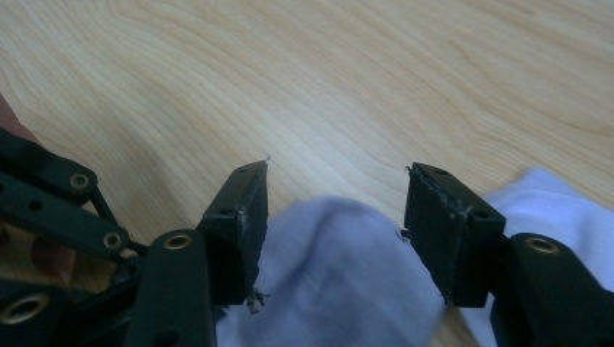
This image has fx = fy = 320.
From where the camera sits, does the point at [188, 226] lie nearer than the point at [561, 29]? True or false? True
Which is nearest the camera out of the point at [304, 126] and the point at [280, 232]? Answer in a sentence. Depth-wise, of the point at [304, 126] and the point at [280, 232], the nearer is the point at [280, 232].
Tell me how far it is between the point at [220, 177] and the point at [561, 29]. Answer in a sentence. The Euclidean distance from the point at [220, 177] to the point at [561, 29] measures 22.8 cm.
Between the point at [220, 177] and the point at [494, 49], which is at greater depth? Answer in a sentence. In this photo, of the point at [220, 177] and the point at [494, 49], the more distant one is the point at [494, 49].
